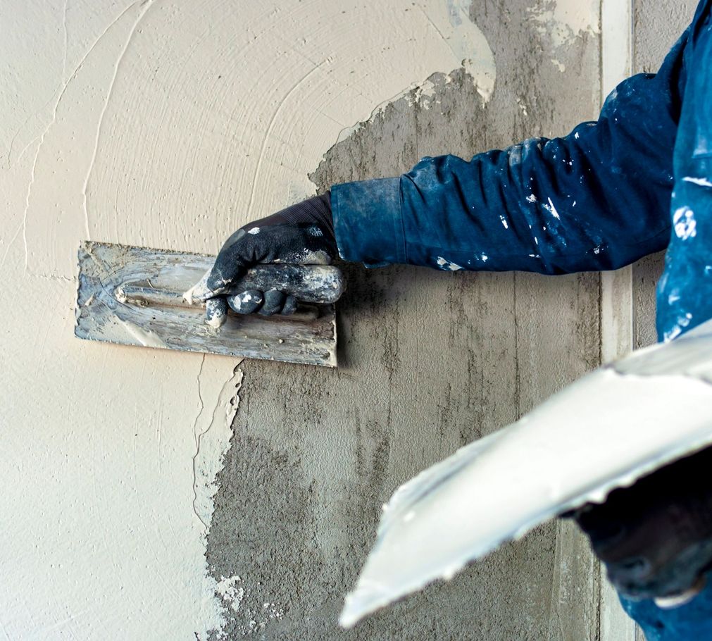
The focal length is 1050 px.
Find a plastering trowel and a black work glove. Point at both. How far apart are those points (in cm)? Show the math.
Plastering trowel: pixel (179, 320), depth ≈ 111.8 cm
Black work glove: pixel (270, 246), depth ≈ 108.9 cm
Offset in the image plane ≈ 12.6 cm
Depth offset = 111.8 − 108.9 = 2.9 cm
Total distance = √(offset in the image plane² + depth offset²) = √(12.6² + 2.9²) = 12.9 cm
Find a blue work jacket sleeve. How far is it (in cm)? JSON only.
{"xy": [530, 196], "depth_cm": 107.8}
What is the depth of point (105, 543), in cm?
107.2
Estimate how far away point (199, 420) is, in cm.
112.2
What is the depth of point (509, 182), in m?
1.084
